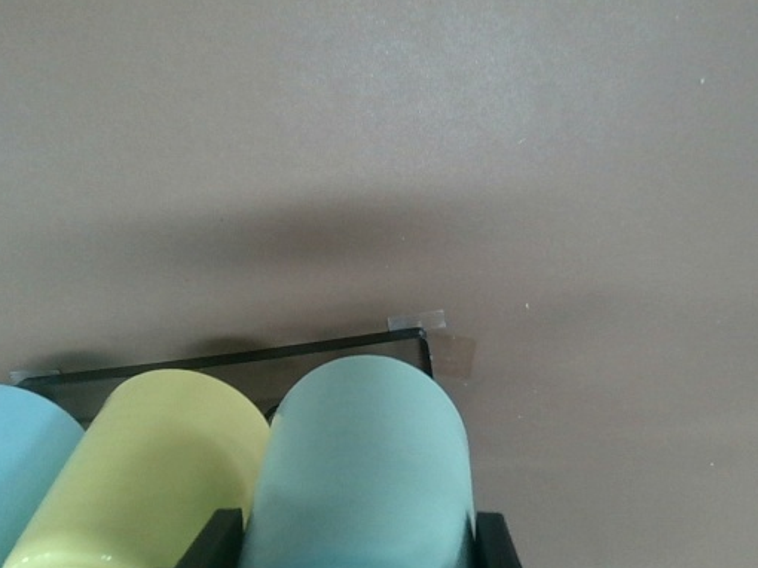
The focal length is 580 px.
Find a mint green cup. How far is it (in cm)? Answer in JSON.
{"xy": [350, 522], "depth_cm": 11.9}
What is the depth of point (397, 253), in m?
0.293
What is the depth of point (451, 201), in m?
0.286
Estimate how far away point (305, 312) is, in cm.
30.1
